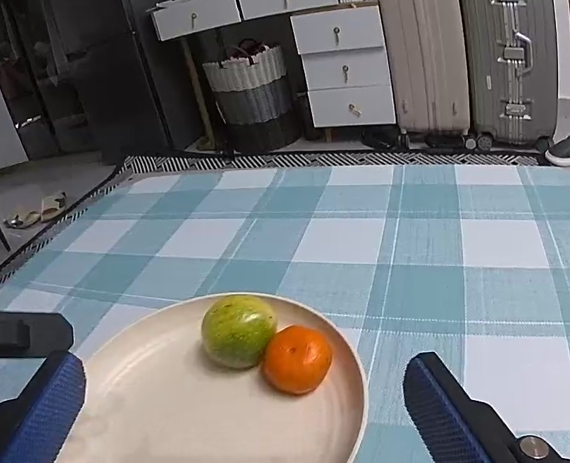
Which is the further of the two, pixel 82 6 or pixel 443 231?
pixel 82 6

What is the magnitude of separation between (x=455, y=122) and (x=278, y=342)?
150.2 centimetres

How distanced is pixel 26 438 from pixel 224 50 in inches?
85.83

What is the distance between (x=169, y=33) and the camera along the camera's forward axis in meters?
1.662

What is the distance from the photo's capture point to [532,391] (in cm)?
22.0

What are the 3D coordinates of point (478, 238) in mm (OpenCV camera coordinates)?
(175, 5, 359)

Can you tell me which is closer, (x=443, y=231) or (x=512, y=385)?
(x=512, y=385)

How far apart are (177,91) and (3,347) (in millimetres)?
2036

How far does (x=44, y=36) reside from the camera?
1.979m

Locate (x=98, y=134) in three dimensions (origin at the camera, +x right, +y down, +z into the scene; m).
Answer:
(-0.986, -0.528, 2.107)

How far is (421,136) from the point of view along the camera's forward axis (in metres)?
1.600

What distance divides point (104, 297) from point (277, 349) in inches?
8.57

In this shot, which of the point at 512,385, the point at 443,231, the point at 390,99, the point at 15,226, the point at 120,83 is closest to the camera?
the point at 512,385

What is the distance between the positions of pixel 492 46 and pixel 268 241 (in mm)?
1323

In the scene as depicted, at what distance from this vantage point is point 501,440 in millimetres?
74

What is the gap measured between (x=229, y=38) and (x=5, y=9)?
4.673ft

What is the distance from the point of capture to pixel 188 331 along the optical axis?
0.311 metres

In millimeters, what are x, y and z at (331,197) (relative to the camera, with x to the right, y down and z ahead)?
(51, -37, 470)

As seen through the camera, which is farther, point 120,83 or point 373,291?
point 120,83

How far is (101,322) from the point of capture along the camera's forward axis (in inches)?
13.96

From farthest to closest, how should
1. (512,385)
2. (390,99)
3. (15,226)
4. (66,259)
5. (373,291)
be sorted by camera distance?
(15,226), (390,99), (66,259), (373,291), (512,385)

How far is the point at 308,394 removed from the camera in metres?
0.251

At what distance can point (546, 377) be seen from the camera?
0.224 metres
